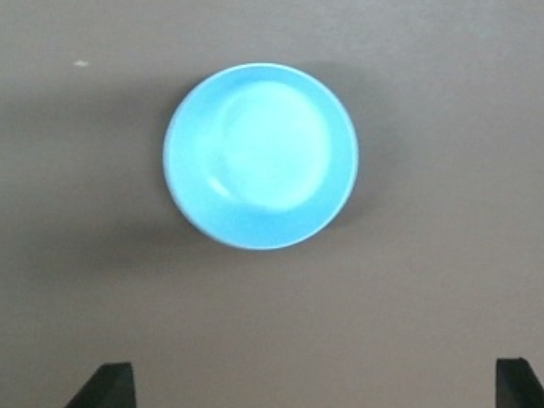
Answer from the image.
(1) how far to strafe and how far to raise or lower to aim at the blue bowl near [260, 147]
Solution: 5.4 centimeters to the left and 3.0 centimeters up
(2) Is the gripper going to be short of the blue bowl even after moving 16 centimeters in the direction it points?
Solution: yes
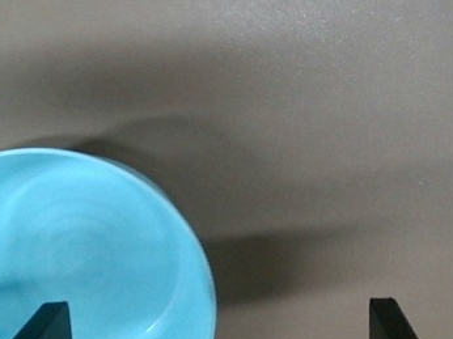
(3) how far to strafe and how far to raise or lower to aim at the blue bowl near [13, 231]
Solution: 9.4 centimeters to the left and 0.8 centimeters up
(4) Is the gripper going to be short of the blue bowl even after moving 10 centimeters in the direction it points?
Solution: no
